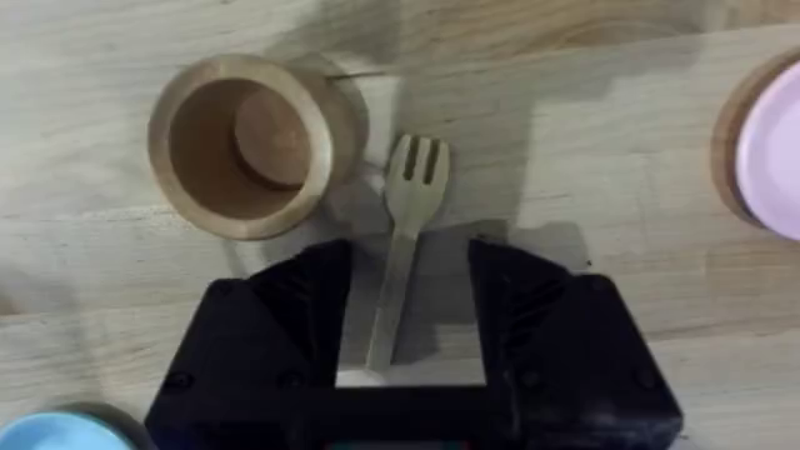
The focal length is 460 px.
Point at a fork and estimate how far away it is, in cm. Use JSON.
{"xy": [413, 188], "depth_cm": 19.5}
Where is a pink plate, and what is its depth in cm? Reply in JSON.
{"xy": [773, 149], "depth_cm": 19.0}
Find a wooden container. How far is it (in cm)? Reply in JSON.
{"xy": [244, 143], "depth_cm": 18.8}
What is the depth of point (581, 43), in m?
0.19
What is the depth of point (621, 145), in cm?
19.6
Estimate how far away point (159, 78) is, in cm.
19.2
